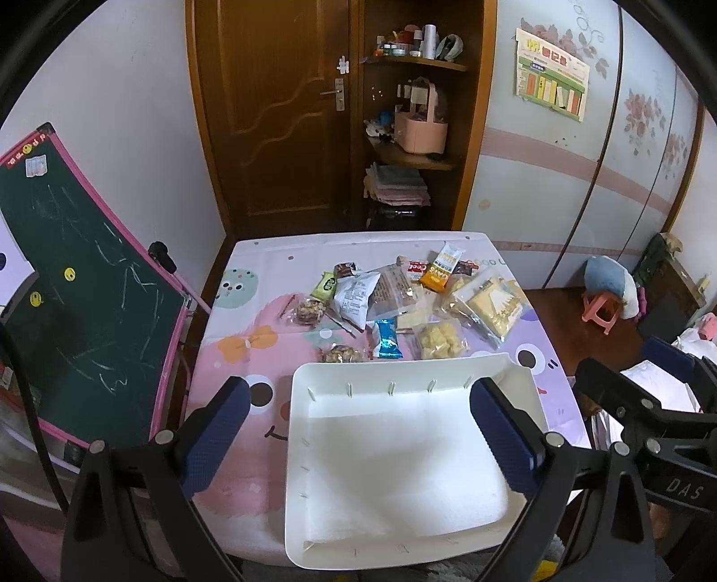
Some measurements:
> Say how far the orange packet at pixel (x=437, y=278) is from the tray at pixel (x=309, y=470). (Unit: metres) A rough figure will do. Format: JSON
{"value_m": 0.40}
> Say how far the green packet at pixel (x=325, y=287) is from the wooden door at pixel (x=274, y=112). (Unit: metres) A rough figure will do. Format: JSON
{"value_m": 1.24}
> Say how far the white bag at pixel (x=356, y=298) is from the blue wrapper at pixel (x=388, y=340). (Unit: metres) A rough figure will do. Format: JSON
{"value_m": 0.08}
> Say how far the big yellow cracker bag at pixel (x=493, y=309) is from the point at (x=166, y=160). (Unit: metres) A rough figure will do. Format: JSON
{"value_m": 1.35}
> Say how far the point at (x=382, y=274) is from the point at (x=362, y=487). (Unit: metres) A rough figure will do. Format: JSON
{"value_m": 0.35}
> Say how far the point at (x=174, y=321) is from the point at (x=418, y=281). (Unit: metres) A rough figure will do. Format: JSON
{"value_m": 0.61}
